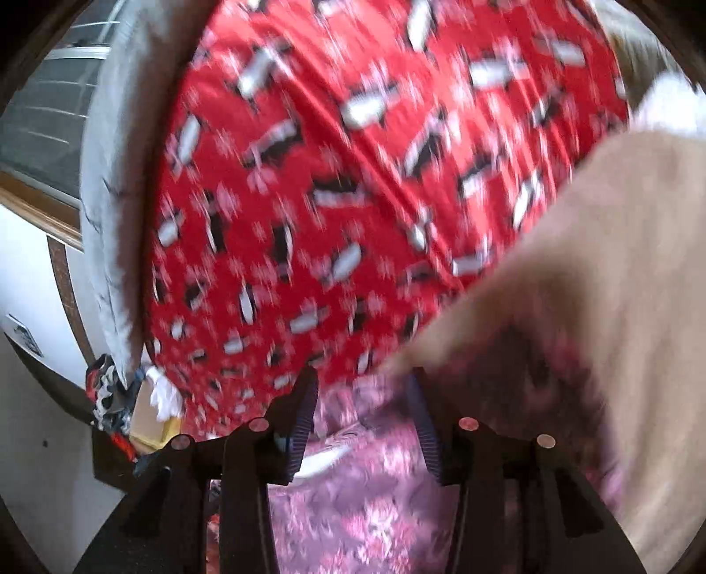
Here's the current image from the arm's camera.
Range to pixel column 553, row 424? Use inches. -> About 3.7 inches.
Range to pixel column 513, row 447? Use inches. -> About 2.6 inches.
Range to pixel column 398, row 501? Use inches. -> About 5.8 inches.
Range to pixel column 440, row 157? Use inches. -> About 6.4 inches.
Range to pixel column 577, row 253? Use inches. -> About 4.4 inches.
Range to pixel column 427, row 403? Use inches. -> About 3.5 inches.
